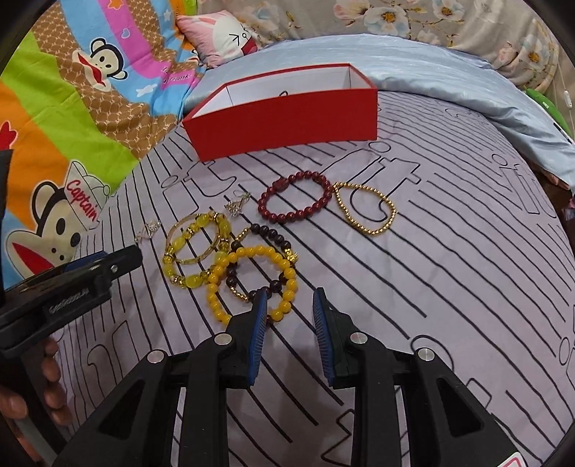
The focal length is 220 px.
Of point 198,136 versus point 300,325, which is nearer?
point 300,325

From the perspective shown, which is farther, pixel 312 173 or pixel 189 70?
pixel 189 70

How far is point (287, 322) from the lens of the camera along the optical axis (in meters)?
0.136

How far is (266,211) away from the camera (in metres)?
0.191

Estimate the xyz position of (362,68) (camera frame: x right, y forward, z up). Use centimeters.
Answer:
(15.7, 36.2, 35.2)

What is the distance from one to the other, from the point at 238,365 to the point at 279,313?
0.071 meters

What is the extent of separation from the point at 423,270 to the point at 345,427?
0.375 ft

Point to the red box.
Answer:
[284, 120]

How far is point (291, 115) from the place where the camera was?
22.0cm

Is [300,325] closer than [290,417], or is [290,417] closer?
[290,417]

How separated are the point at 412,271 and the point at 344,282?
0.049 m

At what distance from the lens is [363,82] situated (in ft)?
0.796

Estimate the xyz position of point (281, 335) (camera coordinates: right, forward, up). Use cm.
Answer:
(-0.4, 13.1, -6.4)

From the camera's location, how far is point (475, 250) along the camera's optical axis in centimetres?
13.0

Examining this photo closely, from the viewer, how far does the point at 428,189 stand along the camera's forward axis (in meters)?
0.176

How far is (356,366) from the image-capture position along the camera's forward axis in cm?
6.5

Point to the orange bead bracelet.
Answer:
(251, 283)

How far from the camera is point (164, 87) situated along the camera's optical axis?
1.573 ft

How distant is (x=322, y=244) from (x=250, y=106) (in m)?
0.164
